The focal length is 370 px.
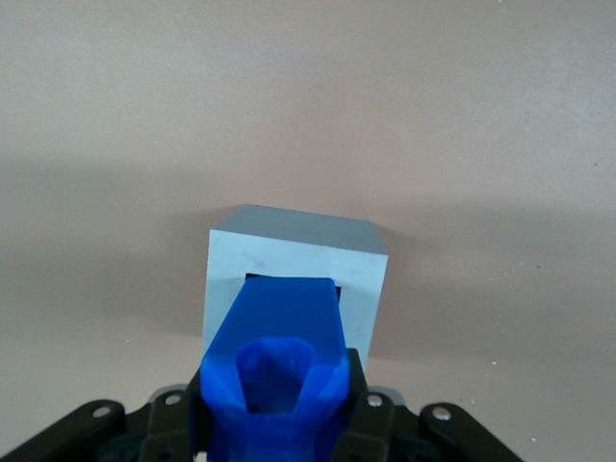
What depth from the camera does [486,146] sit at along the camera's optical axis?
9.65 inches

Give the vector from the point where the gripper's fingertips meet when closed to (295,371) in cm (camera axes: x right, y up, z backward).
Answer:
(0.4, 0.5, 2.8)

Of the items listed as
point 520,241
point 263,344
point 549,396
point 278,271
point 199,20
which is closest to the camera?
point 263,344

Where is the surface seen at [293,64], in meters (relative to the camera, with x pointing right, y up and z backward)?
(-0.012, 0.107, -0.238)

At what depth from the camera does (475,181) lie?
25.1 centimetres

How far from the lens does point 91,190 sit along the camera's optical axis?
0.264m

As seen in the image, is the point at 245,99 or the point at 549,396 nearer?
the point at 245,99

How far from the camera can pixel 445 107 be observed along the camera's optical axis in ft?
0.788

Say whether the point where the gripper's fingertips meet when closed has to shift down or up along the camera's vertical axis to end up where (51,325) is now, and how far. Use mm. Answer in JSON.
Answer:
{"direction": "down", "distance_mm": 22}

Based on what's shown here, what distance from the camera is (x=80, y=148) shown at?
10.11 inches

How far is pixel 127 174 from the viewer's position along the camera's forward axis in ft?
0.853

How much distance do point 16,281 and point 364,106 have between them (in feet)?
0.960

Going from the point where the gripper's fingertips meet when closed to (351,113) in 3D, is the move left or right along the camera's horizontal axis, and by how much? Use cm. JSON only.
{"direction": "right", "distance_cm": 3.6}

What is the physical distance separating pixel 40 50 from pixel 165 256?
15.8cm

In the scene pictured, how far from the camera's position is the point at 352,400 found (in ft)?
0.373

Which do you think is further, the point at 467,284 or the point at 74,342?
the point at 74,342

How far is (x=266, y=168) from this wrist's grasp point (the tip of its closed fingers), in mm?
140

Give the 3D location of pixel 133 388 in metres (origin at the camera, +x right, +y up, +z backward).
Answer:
(-0.148, -0.130, -0.304)

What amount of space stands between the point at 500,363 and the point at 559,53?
8.66 inches

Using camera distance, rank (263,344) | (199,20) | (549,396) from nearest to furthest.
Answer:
(263,344)
(199,20)
(549,396)

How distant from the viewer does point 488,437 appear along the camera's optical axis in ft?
0.301

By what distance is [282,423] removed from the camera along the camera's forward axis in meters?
0.108

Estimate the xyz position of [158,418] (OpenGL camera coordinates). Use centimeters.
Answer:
(-4.0, -4.9, -9.6)

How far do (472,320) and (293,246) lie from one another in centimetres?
16.8

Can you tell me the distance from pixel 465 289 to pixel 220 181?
19.2 cm

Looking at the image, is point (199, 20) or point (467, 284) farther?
point (467, 284)
